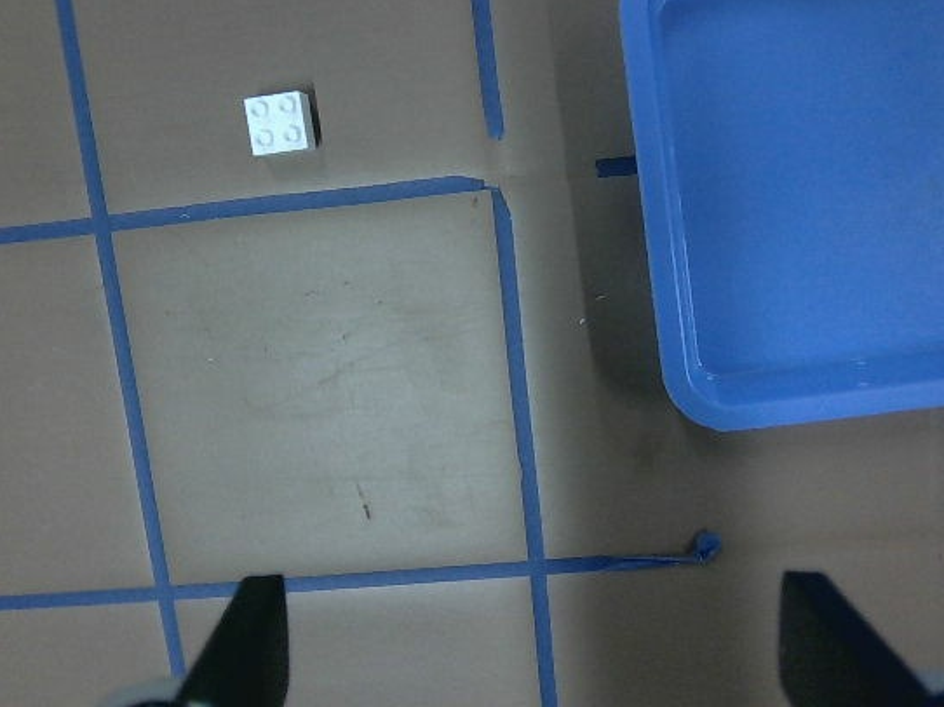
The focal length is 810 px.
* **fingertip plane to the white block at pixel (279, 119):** 12.3 inches
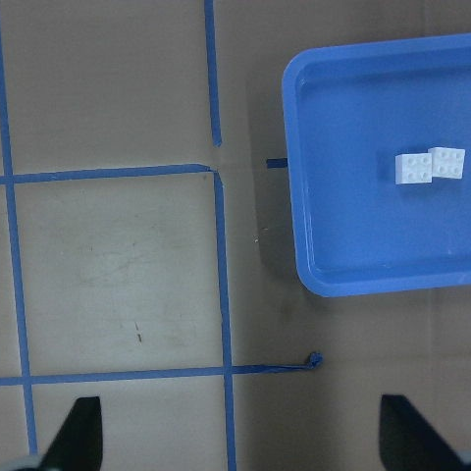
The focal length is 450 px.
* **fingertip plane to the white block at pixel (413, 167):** 13.7 inches
